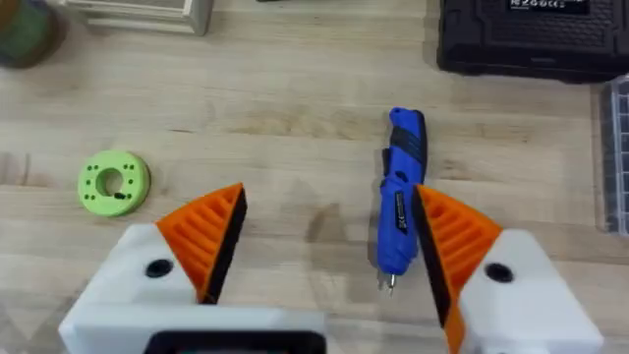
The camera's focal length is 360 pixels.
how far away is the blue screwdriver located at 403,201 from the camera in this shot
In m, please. 0.419 m from the camera.
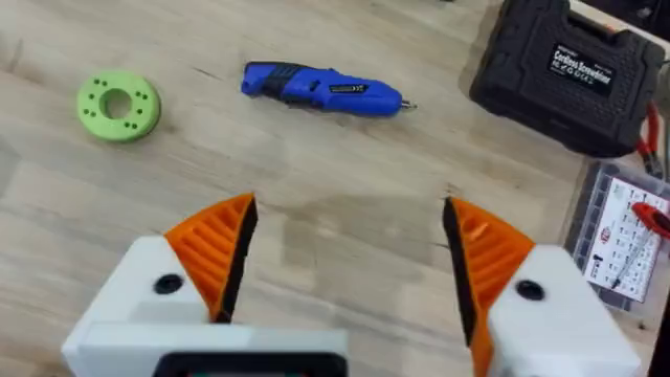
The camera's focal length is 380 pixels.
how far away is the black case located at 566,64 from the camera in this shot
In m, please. 0.500 m from the camera.
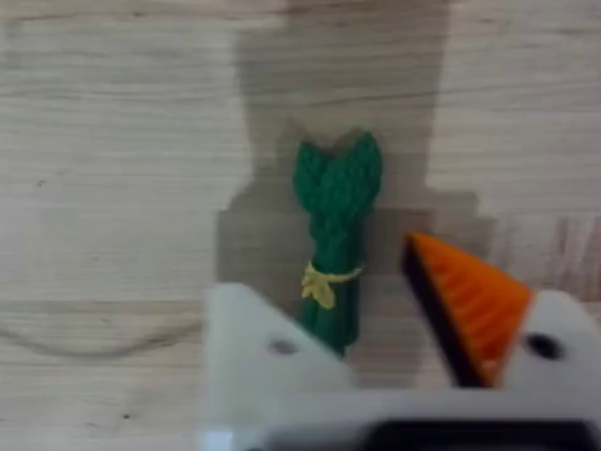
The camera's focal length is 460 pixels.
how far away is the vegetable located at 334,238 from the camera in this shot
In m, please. 0.178 m from the camera.
